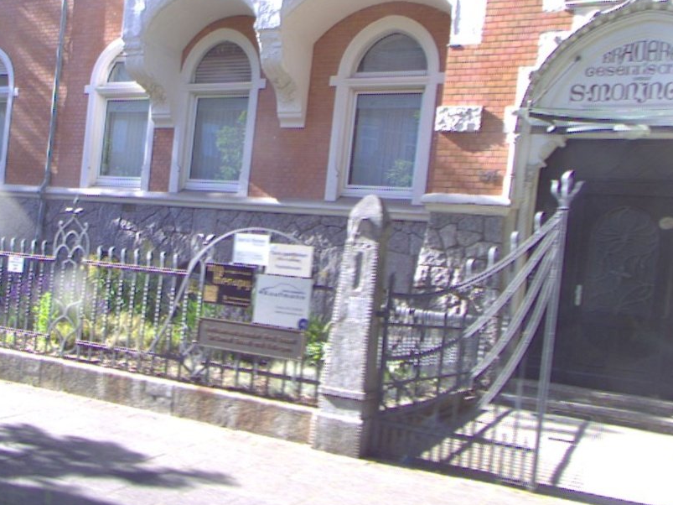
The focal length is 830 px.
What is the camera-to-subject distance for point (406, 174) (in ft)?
43.5

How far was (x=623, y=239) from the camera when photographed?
431 inches

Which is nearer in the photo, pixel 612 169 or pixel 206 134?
pixel 612 169

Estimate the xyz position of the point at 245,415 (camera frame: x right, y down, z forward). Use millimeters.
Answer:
(-752, 1296, 6777)

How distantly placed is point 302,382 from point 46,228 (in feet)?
32.9

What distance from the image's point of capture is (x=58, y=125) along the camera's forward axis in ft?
50.2

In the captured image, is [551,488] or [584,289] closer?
[551,488]

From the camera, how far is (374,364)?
6549 mm

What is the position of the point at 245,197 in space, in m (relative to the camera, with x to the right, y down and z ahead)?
(-1.54, -0.87, 13.74)

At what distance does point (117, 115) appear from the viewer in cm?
1542

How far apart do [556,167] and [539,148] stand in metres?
0.43

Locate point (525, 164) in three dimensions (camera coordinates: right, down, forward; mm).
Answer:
(2257, -1022, 11011)

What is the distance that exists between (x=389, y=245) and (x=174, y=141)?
841cm

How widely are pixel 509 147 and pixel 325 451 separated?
5797 millimetres

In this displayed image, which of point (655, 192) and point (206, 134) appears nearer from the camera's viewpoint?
point (655, 192)

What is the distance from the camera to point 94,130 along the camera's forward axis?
49.5 feet

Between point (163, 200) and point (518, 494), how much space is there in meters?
9.58

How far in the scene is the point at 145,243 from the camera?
11.8 meters

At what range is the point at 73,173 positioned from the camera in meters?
15.1

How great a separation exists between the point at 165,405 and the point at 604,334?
240 inches

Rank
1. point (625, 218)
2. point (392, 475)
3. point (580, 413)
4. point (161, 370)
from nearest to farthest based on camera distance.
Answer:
point (392, 475) < point (161, 370) < point (580, 413) < point (625, 218)

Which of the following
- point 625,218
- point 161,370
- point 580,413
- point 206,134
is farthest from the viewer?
point 206,134

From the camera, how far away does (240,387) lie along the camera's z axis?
724 centimetres
